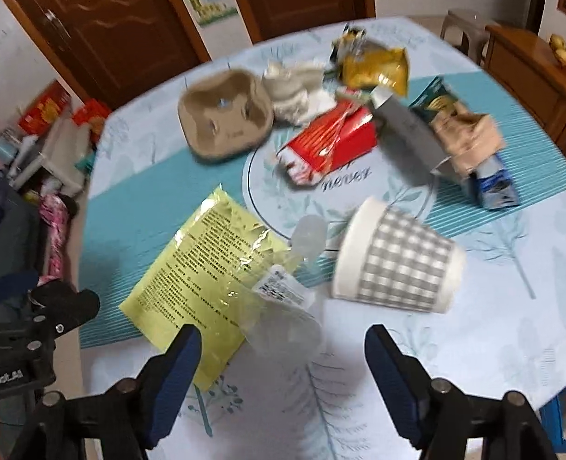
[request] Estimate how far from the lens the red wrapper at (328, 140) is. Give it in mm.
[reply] 239 millimeters
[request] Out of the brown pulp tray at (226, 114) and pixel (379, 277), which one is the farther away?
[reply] the brown pulp tray at (226, 114)
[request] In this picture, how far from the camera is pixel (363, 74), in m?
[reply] 0.298 meters
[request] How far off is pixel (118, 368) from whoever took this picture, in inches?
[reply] 9.0 inches
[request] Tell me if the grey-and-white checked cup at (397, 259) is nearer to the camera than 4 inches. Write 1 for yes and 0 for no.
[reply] 0
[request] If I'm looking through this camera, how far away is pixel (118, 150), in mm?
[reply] 395 millimeters
